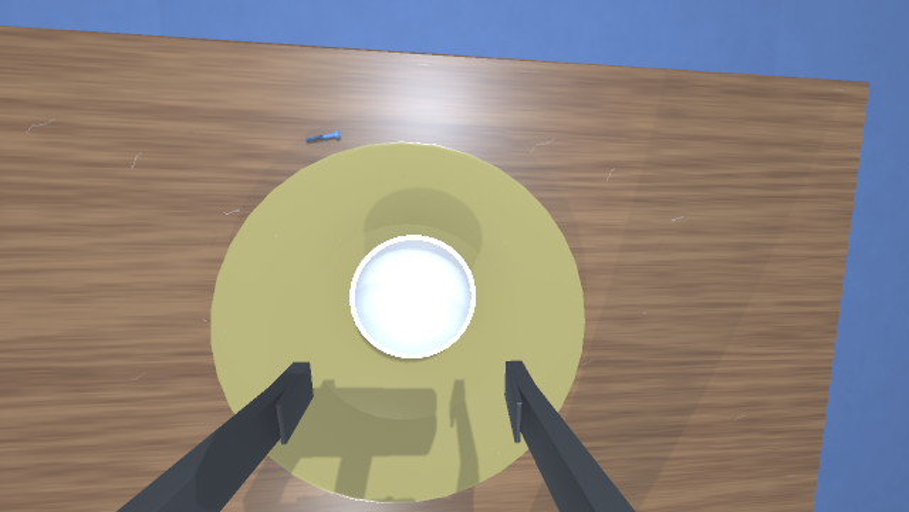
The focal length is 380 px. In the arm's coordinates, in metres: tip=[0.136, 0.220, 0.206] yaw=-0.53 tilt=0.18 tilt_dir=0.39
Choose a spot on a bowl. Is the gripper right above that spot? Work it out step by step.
Bowl: at (412, 296)
Going straight down, the gripper lands at: (409, 301)
Error right in the image: about 0.003 m
Error up in the image: about 0.004 m
Image right, in the arm's axes = (cos(yaw), sin(yaw)) = (cos(-0.53), sin(-0.53)) = (0.863, -0.506)
Image up, in the arm's axes = (-sin(yaw), cos(yaw)) = (0.506, 0.863)
Move = error right * image right + error up * image up = 0.003 * (0.863, -0.506) + 0.004 * (0.506, 0.863) = (0.005, 0.002) m
New position = tip + move = (0.136, 0.220) + (0.005, 0.002) = (0.141, 0.222) m
Distance to move = sqrt(0.005^2 + 0.002^2) = 0.005 m
Lined up (within 0.02 m)? 0.005 < 0.02, so yes
